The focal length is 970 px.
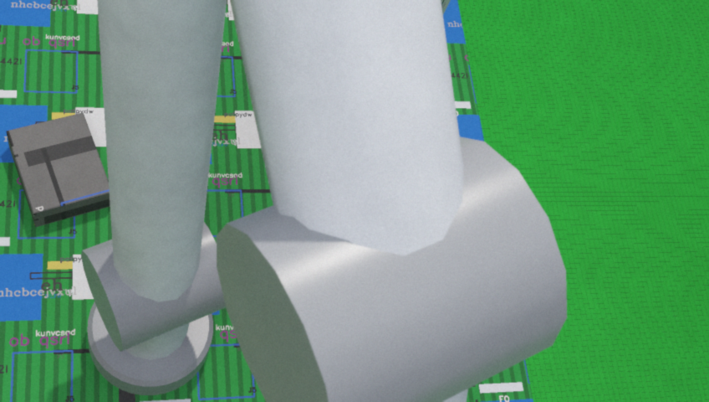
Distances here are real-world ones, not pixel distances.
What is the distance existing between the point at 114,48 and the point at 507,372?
22.14 inches

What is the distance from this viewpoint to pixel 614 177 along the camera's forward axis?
6.835 feet

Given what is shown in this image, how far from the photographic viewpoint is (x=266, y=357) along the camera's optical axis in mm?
313

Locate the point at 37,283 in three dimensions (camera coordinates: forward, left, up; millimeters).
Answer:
(845, 276, -72)

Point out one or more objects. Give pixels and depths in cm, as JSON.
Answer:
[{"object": "box", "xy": [59, 168], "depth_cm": 86.5}]

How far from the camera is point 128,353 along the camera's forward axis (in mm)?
801

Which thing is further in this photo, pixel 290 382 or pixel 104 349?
pixel 104 349

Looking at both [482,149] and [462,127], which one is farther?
[462,127]

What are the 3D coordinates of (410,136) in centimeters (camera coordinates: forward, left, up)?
(27.4, -1.6, 1.8)

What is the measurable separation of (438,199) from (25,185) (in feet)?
2.12

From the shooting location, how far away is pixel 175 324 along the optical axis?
27.97 inches

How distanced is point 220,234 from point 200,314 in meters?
0.42

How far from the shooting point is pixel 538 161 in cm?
205.8

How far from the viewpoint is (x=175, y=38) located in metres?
0.45

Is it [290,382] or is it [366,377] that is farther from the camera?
[290,382]

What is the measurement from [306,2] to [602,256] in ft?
5.95

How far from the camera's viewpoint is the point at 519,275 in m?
0.29

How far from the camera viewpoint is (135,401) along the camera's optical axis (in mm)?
819
